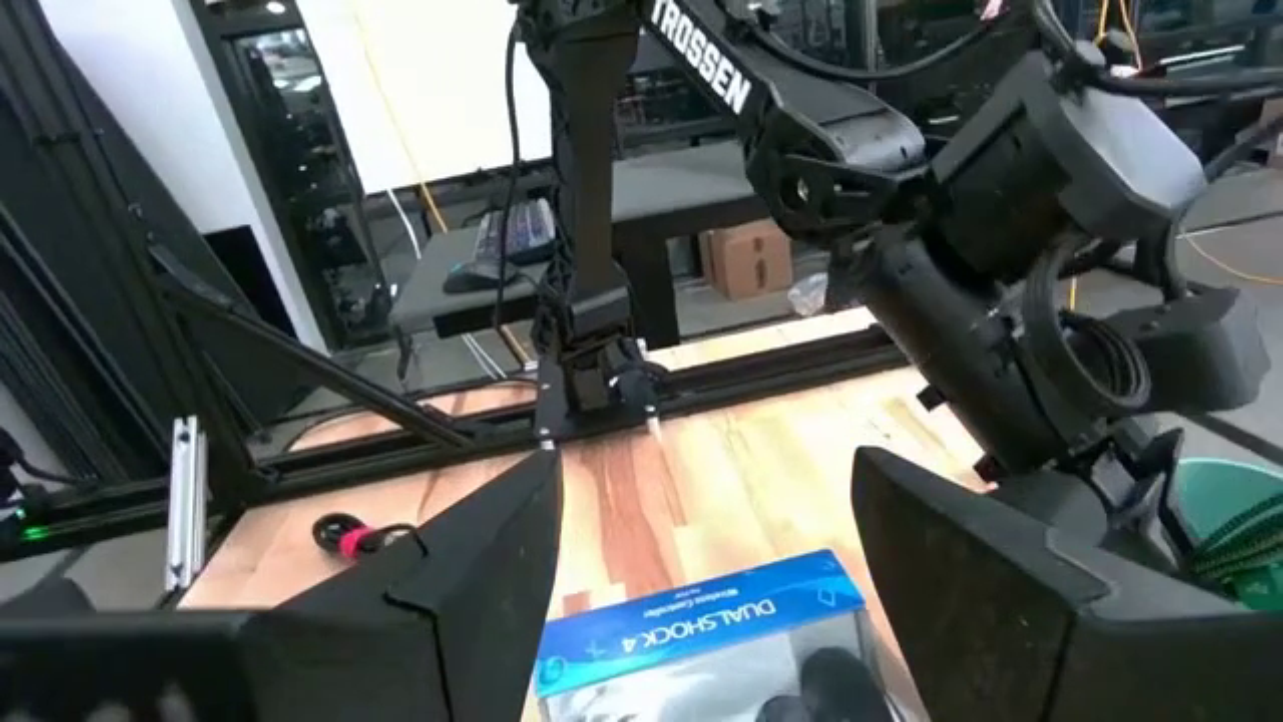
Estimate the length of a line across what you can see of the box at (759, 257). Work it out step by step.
Actual size ≈ 44.4 cm
Edge pixels: (705, 269), (791, 251)
Apparent size = sqrt((791 - 705)^2 + (269 - 251)^2) = 88 px
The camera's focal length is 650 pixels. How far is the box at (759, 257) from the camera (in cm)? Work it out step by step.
Distance from the camera = focal length * actual size / apparent size = 650 * 44.4 / 88 = 328.0 cm
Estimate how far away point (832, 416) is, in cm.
61.6
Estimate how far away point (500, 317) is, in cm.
93.8
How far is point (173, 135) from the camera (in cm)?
274.5
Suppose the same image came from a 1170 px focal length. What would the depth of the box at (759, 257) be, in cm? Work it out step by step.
Distance from the camera = focal length * actual size / apparent size = 1170 * 44.4 / 88 = 590.3 cm
